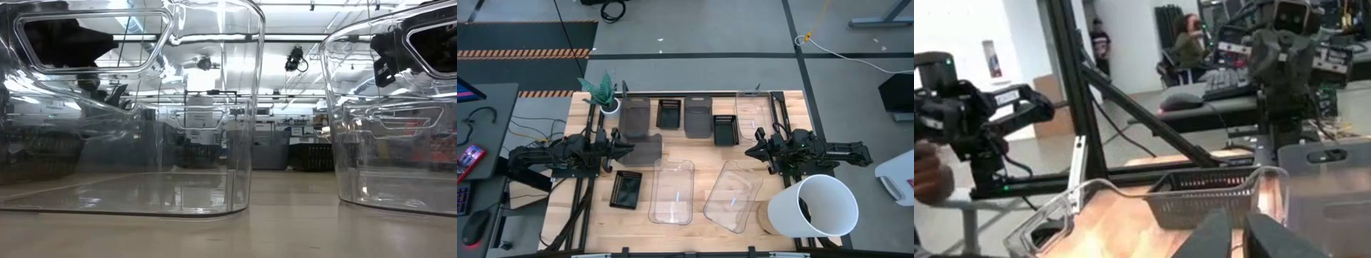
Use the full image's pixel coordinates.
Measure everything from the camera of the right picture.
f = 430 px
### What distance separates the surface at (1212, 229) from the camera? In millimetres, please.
90 mm

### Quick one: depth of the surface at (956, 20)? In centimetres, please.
491.8 cm

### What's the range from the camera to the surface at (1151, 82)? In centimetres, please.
459.9 cm

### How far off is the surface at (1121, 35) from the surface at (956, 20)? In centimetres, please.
176.5 cm

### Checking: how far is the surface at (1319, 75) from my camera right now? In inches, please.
22.3 in

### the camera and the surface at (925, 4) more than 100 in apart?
Yep

